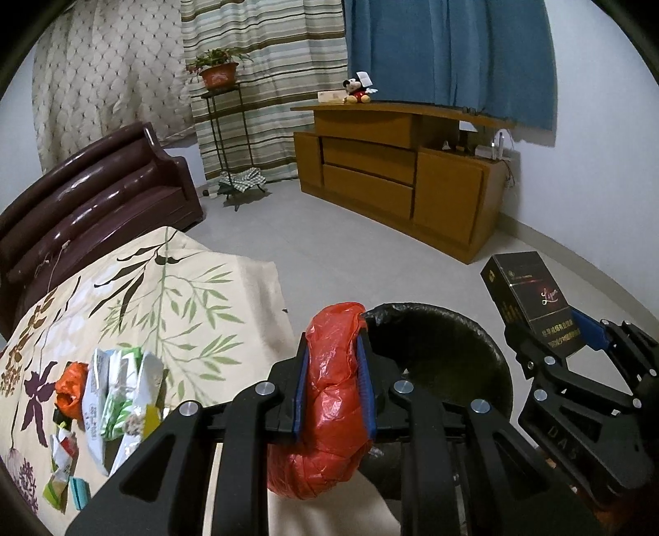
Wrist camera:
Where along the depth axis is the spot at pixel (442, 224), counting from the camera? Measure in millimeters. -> Approx. 1101 mm.
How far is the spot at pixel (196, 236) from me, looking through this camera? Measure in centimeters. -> Approx. 156.9 cm.
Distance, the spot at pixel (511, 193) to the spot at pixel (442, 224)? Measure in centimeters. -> Approx. 60.4 cm.
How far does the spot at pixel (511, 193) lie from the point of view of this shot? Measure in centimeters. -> Approx. 117.6 cm.
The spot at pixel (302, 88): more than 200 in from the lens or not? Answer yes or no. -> No.
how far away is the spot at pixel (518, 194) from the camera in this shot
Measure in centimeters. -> Approx. 114.5 cm.
